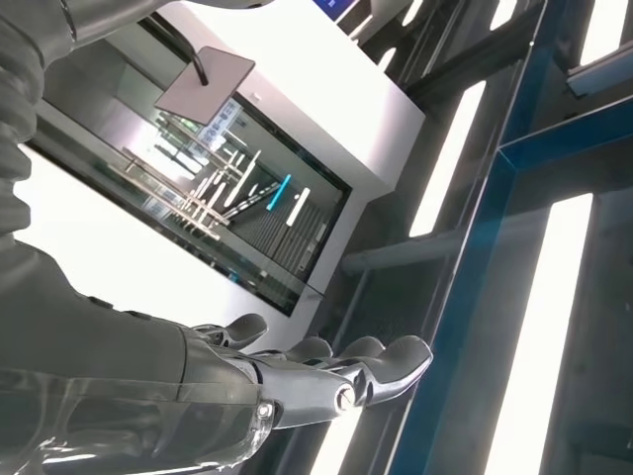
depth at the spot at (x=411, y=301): 276.1cm.
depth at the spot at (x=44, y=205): 261.8cm.
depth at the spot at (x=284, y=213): 365.3cm.
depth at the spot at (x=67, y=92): 311.0cm.
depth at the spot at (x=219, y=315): 307.3cm.
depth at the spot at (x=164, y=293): 289.7cm.
